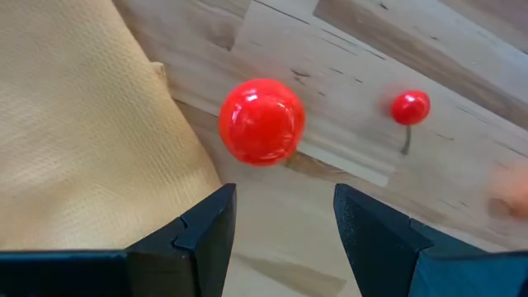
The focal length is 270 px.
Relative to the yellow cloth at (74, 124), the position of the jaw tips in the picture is lower.
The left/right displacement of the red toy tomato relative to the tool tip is 1.3cm to the left.
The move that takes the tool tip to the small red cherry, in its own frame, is 8.7cm to the right, 2.2cm up and 8.2cm forward.
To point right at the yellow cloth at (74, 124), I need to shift 13.3cm to the left and 1.4cm up.
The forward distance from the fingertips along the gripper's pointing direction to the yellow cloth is 6.8cm.
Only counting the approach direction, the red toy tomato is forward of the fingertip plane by 5.3cm.
